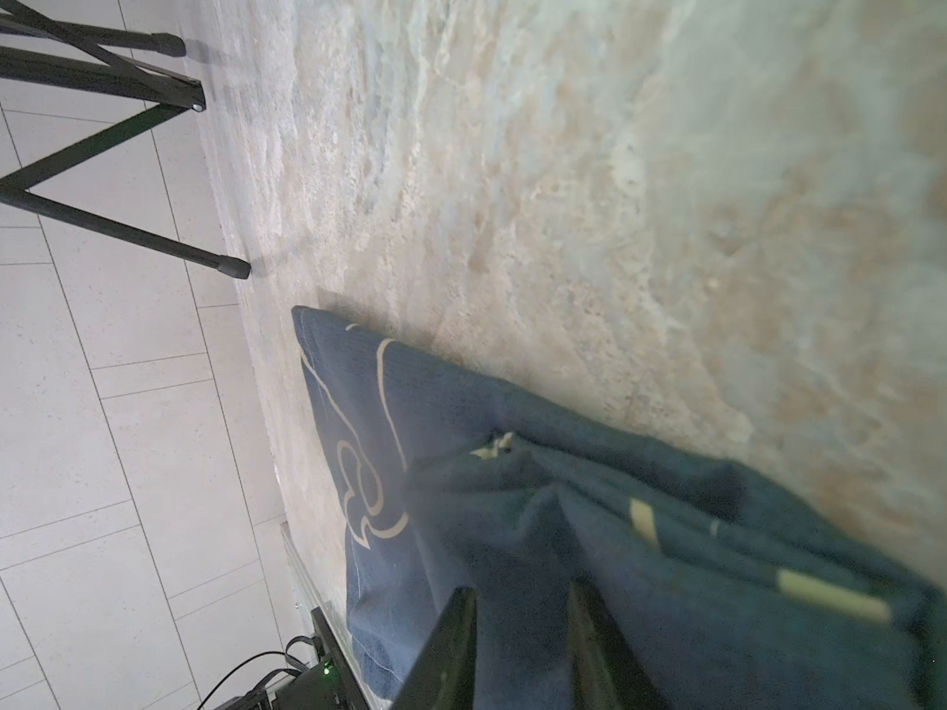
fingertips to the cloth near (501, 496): 2.4 centimetres
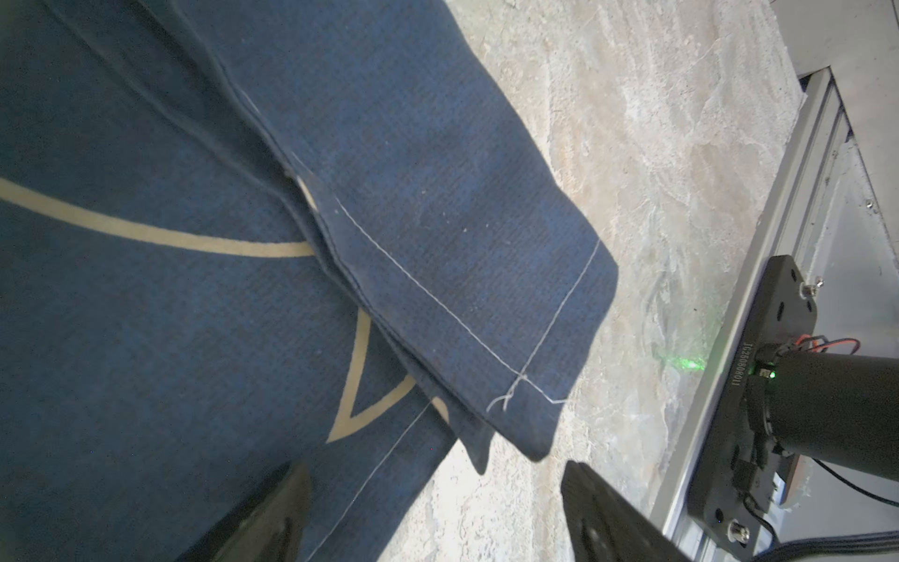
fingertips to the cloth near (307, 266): 7.0 centimetres
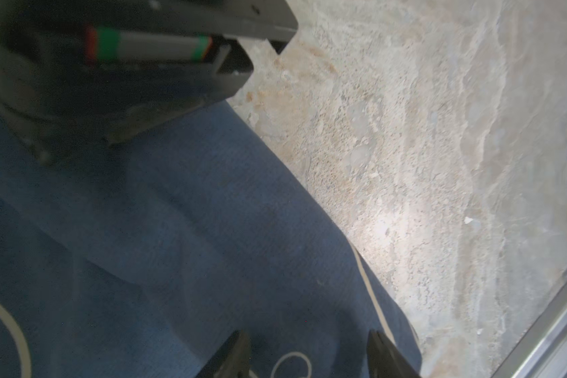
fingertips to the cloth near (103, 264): 10.7 centimetres
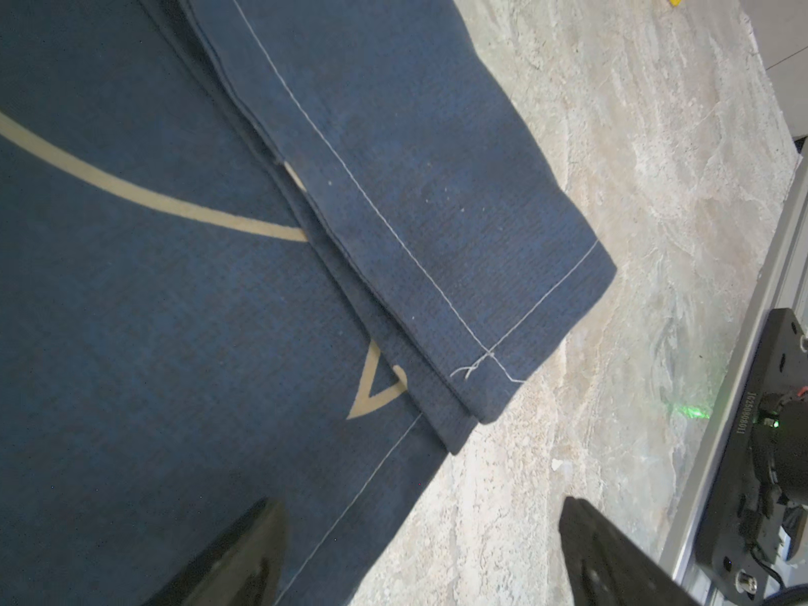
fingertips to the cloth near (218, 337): 7.4 centimetres
